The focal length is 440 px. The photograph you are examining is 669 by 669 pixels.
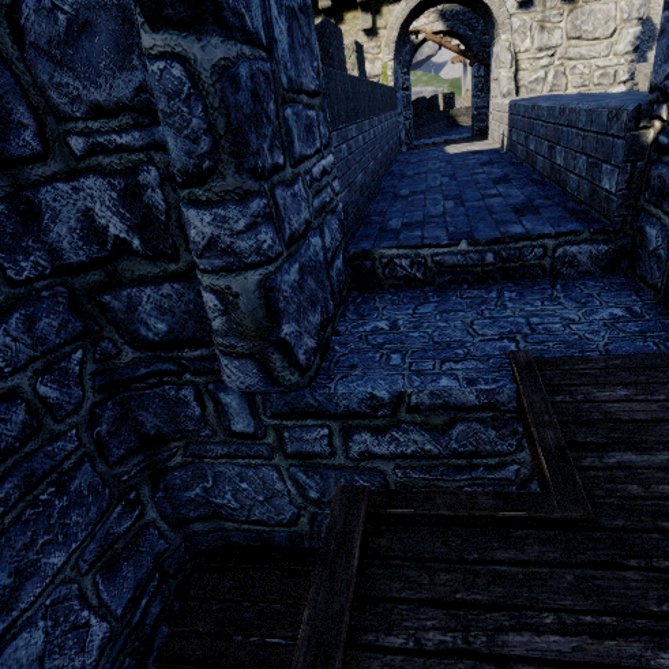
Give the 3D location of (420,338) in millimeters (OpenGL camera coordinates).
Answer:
(742, -43, -3694)

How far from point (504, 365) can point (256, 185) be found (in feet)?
6.85

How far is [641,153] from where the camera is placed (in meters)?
3.72

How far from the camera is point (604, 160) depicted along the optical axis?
165 inches

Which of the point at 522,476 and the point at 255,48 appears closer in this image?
the point at 255,48

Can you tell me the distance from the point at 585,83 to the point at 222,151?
13188 mm

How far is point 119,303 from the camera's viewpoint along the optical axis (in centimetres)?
317

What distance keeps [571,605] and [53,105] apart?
3.57 m

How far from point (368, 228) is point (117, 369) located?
10.8ft

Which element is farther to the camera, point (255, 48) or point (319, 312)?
point (319, 312)

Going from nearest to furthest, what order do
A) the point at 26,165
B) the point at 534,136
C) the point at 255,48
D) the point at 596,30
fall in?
the point at 255,48 → the point at 26,165 → the point at 534,136 → the point at 596,30

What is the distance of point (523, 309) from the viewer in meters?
3.85

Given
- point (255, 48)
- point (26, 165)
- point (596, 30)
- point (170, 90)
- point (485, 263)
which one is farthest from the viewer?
point (596, 30)

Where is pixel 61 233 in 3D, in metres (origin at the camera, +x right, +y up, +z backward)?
(-1.73, 0.63, -2.93)

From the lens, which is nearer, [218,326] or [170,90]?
[170,90]

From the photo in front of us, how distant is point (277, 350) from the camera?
284 cm

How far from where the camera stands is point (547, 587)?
1651mm

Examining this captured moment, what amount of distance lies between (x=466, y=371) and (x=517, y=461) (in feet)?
2.60

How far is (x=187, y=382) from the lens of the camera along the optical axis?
3.42 metres

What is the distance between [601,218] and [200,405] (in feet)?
13.8

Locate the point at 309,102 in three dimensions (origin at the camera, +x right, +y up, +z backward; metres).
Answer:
(-0.19, 1.85, -3.59)

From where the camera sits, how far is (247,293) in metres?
2.65

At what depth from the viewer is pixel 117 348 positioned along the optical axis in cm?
330
